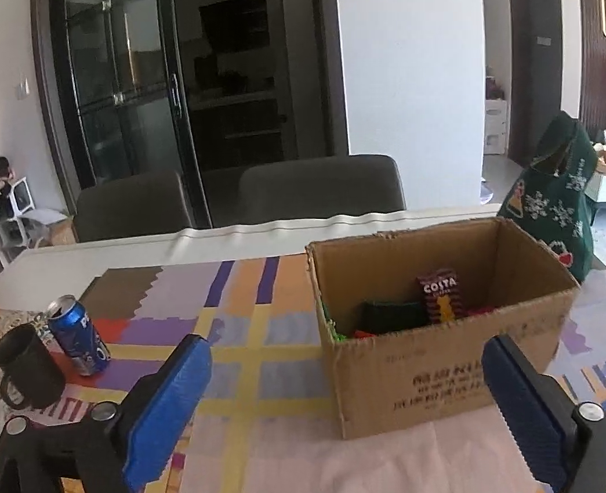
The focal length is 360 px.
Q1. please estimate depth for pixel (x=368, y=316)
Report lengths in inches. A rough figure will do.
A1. Pixel (x=368, y=316) appears at a camera distance of 16 in.

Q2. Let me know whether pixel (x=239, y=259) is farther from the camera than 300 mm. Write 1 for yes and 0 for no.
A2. 1

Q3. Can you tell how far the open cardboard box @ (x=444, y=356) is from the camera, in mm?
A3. The z-distance from the camera to the open cardboard box @ (x=444, y=356) is 256 mm.

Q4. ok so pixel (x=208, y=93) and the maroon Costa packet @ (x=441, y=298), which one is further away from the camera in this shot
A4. Checking pixel (x=208, y=93) against the maroon Costa packet @ (x=441, y=298), the farther from the camera turns out to be pixel (x=208, y=93).

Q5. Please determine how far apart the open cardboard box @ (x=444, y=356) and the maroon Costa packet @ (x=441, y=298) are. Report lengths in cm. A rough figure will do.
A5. Taking depth into account, the open cardboard box @ (x=444, y=356) and the maroon Costa packet @ (x=441, y=298) are 14 cm apart.

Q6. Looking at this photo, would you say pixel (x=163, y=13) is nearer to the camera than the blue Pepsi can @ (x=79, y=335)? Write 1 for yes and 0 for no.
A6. 0

